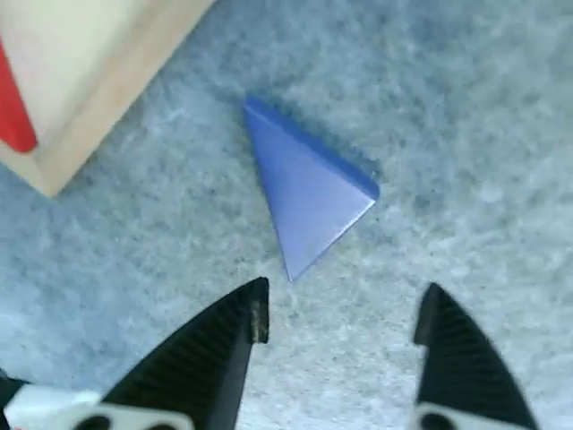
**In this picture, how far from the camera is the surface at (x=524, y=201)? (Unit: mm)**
128

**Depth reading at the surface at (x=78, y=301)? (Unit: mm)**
180

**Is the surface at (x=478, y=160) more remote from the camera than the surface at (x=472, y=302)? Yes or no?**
no

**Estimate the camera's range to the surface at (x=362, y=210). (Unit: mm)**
127

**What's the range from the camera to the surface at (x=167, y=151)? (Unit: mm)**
135

